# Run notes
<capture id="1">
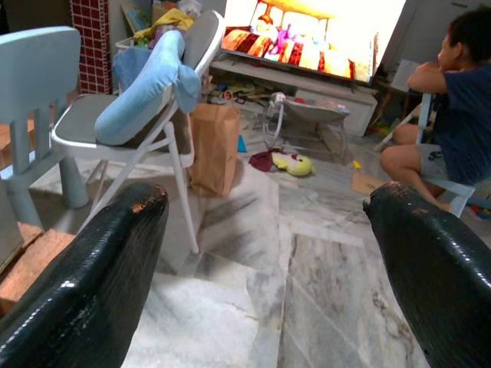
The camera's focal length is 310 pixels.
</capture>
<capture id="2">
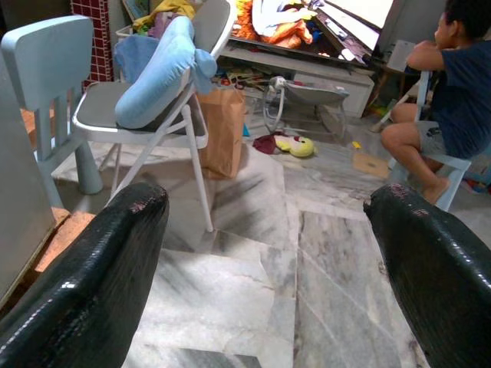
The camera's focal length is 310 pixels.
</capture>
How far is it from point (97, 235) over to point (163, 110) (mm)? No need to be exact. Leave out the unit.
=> 854
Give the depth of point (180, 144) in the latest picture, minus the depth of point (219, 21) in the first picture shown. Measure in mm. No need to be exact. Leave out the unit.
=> 154
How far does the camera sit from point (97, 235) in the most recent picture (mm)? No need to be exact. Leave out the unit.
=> 66
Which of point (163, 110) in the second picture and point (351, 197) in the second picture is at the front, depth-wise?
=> point (163, 110) in the second picture
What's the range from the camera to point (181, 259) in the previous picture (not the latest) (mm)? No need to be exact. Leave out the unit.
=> 1082
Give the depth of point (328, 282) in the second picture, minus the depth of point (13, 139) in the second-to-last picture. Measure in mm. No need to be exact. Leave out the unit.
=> 273
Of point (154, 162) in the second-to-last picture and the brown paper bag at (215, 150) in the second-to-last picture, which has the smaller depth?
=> point (154, 162) in the second-to-last picture
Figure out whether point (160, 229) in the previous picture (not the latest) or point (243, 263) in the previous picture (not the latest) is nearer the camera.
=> point (160, 229) in the previous picture (not the latest)
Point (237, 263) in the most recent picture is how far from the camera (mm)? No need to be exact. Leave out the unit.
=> 1077
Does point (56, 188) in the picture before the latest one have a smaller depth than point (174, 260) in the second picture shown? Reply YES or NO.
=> NO
